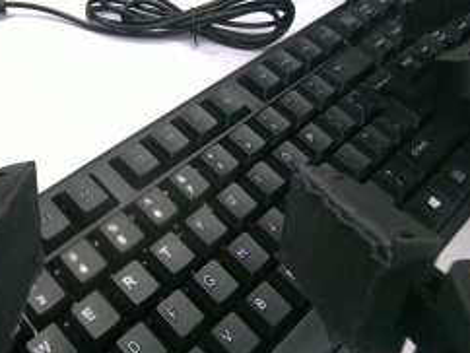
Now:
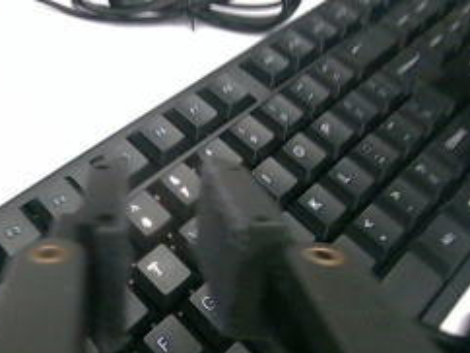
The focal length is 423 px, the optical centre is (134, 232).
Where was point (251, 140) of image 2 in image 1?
[246, 146]
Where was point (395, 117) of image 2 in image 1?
[369, 128]
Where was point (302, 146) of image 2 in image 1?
[288, 152]
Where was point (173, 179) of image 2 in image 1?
[180, 178]
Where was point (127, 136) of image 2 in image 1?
[140, 140]
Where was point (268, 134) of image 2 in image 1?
[261, 141]
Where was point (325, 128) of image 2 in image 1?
[309, 137]
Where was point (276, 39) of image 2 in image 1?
[269, 57]
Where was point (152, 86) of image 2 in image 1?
[159, 95]
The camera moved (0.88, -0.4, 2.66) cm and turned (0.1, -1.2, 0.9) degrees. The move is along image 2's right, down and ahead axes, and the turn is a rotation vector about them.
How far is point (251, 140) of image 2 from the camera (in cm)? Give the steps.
In image 1: (246, 146)
Lens distortion: small
With the camera's turn undone = (246, 146) rotated by (-0.1, 1.2, -0.9) degrees = (254, 144)
Disparity in y = 144 − 140 = 4 px, too small to triangulate
Estimated depth ≈ 16.1 cm
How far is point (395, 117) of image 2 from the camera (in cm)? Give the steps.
In image 1: (369, 128)
Lens distortion: small
With the camera's turn undone = (369, 128) rotated by (-0.1, 1.2, -0.9) degrees = (379, 124)
Disparity in x = 379 − 395 = -16 px
Pixels from centre = 379 − 134 = 245 px
Depth = (focal length × move right − pixels from centre × move ahead) / disparity = (423 × 0.88 − 245 × 2.66) / (-16) = (372.24 − 651.7) / (-16) = -279.46 / (-16) = 17.5 cm
